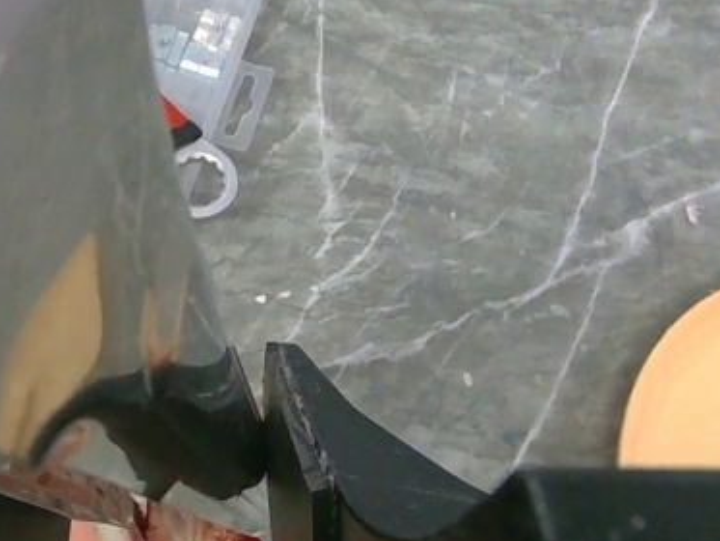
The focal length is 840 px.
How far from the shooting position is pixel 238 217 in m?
0.369

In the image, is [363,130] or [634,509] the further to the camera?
[363,130]

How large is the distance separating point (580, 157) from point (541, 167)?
0.067 ft

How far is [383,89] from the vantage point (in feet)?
1.336

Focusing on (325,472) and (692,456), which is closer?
(325,472)

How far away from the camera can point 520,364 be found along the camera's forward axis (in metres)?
0.376

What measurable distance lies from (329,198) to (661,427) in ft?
0.548

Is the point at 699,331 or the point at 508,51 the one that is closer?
the point at 699,331

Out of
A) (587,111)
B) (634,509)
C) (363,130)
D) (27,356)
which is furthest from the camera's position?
(587,111)

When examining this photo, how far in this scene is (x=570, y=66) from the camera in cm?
43.5

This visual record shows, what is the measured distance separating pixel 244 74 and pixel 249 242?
2.85 inches

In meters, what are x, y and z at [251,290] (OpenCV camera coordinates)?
(-0.047, 0.009, 0.359)

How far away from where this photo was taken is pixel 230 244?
364mm

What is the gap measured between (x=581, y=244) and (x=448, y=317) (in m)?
0.074

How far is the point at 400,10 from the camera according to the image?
42.5 centimetres

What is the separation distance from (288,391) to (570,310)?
294 millimetres

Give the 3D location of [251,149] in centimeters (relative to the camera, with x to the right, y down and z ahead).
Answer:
(-5.0, -5.5, 38.1)

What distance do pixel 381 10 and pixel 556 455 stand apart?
0.735 feet

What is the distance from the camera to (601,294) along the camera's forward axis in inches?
15.59

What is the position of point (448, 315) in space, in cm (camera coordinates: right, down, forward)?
(3.7, 1.9, 37.6)

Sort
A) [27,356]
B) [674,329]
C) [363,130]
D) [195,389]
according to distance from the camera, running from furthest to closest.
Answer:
[363,130], [674,329], [195,389], [27,356]

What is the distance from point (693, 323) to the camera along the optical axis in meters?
0.374

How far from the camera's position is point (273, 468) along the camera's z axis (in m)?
0.126
